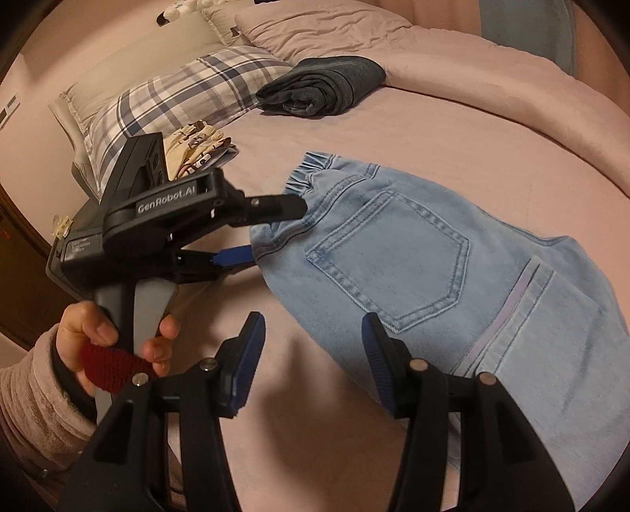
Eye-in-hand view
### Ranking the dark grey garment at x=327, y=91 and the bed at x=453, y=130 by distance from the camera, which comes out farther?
the dark grey garment

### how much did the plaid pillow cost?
i can't tell its price from a photo.

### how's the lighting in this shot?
warm and a bit dim

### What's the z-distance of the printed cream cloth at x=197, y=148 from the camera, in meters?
0.318 m

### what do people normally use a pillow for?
it's for resting your head on while you sleep or lie down.

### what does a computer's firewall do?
it filters network traffic to block unwanted connections.

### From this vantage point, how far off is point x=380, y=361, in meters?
0.089 m

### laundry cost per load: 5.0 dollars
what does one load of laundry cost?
one load costs 5.0 dollars.

